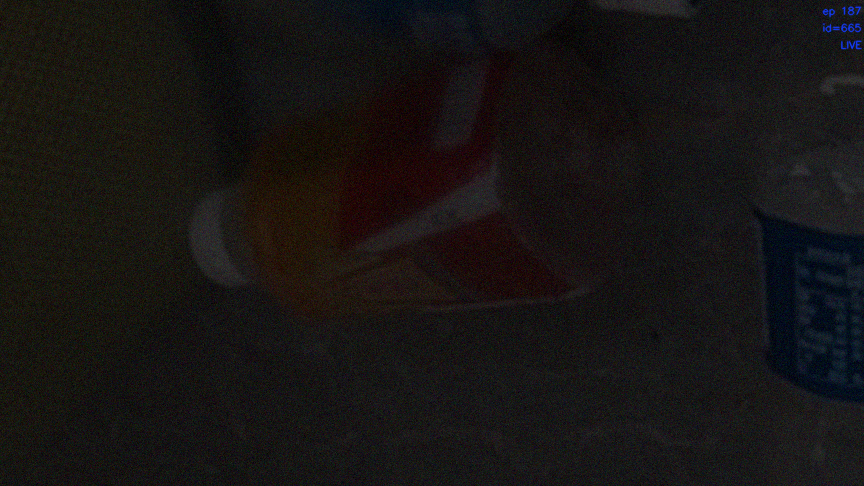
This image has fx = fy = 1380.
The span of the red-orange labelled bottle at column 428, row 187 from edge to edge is 0.059 m.
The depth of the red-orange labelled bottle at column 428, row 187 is 0.331 m.
